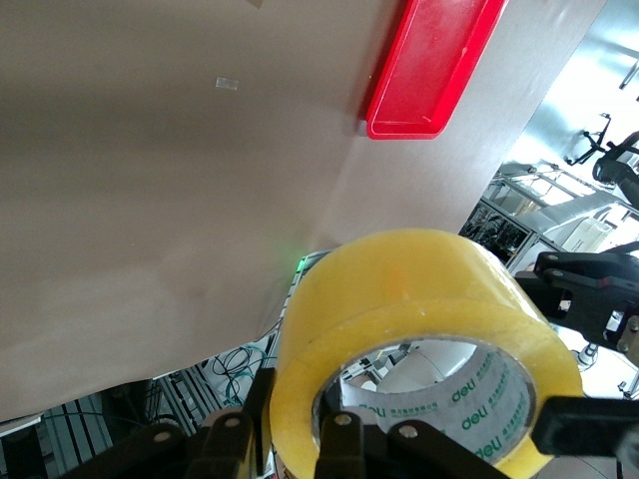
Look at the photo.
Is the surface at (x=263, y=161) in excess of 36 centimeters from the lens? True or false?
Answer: true
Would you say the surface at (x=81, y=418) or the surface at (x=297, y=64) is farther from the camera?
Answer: surface at (x=81, y=418)
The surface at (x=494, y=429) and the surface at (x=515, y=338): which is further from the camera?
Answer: surface at (x=494, y=429)
